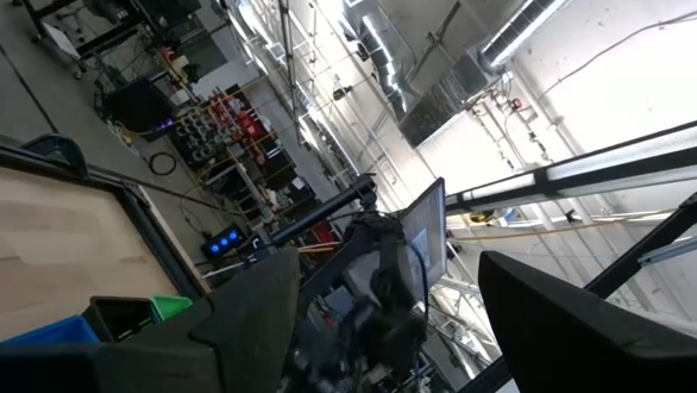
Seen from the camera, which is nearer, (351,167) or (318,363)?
(318,363)

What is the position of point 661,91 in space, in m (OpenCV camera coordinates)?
(1.679, -0.564, 2.012)

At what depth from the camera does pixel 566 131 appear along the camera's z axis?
276.2 centimetres

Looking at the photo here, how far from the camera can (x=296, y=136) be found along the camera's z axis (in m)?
5.251

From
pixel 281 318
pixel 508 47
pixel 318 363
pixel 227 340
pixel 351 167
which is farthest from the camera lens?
pixel 351 167

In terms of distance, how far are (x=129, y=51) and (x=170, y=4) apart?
99.6 centimetres

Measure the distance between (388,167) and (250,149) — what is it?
1.846 metres

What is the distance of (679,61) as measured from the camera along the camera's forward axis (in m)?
1.870

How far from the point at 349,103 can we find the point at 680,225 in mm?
4682

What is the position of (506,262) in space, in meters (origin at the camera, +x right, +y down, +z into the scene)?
(0.039, 0.016, 0.094)

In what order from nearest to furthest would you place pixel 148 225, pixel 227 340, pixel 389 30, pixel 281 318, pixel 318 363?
pixel 227 340
pixel 281 318
pixel 318 363
pixel 148 225
pixel 389 30

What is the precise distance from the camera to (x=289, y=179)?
4970mm

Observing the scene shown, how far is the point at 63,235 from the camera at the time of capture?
19.50 inches

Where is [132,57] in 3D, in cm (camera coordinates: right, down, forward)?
(-236.0, -151.6, 421.9)

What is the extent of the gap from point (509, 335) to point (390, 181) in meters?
5.204

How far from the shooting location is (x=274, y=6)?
4923 millimetres

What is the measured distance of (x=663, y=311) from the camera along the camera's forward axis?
3.192 meters

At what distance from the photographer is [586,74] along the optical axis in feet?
7.845

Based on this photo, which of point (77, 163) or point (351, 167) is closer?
point (77, 163)

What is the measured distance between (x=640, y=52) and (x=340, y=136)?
3.694 metres

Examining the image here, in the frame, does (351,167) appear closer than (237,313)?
No

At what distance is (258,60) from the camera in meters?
4.989

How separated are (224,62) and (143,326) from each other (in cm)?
493.2
